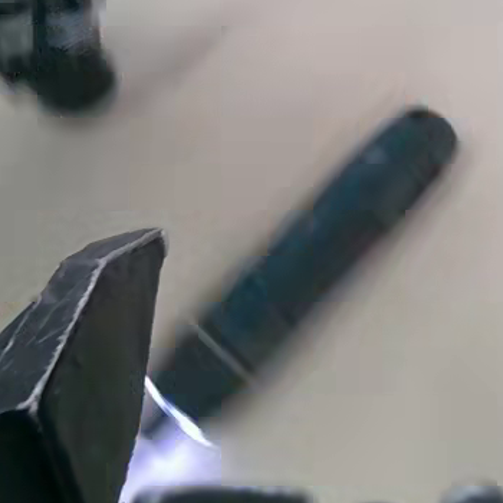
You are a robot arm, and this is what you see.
longest side of the screwdriver at (314,237) (mm)	163
the screwdriver at (314,237) measured width (mm)	31
